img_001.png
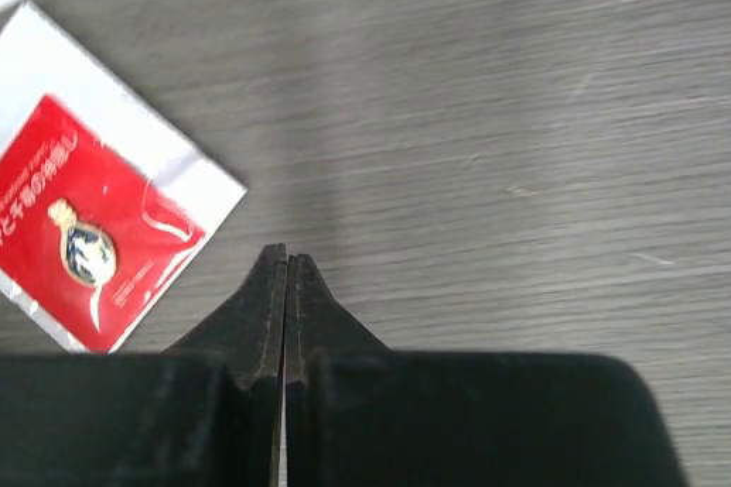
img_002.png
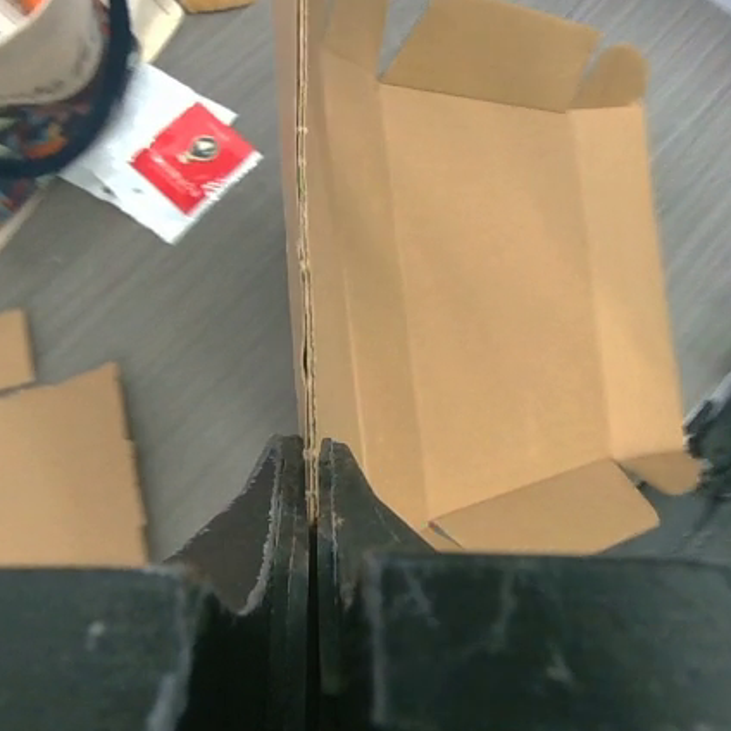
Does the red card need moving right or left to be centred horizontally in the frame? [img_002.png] right
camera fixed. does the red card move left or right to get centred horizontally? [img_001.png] right
